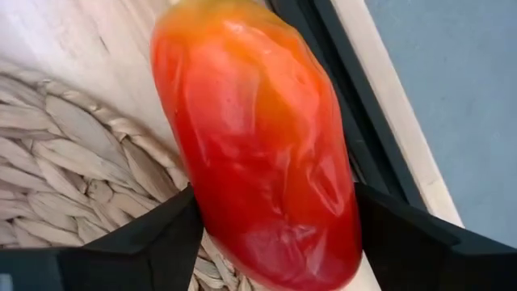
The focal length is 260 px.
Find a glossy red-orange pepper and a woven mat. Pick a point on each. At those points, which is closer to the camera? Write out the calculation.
Glossy red-orange pepper: at (258, 138), depth ≈ 7.5 cm
Woven mat: at (73, 153), depth ≈ 12.3 cm
Depths: 7.5 < 12.3
Closer: glossy red-orange pepper
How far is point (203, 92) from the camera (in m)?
0.075
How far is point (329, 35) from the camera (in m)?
0.111
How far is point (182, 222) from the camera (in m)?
0.077
